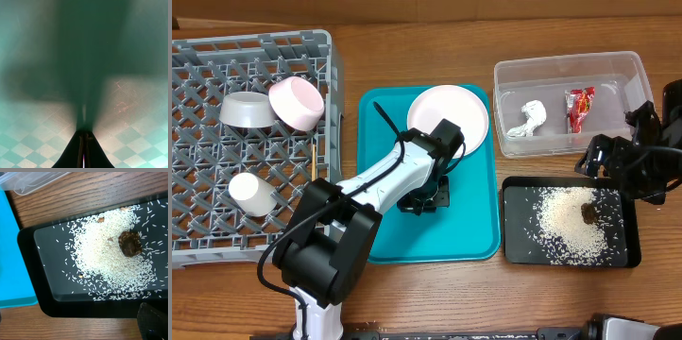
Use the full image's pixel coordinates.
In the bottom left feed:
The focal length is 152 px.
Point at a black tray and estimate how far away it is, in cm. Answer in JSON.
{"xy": [41, 298], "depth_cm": 31.2}
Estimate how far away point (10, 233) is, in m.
0.322
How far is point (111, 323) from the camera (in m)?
0.319
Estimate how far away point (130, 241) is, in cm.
22.6
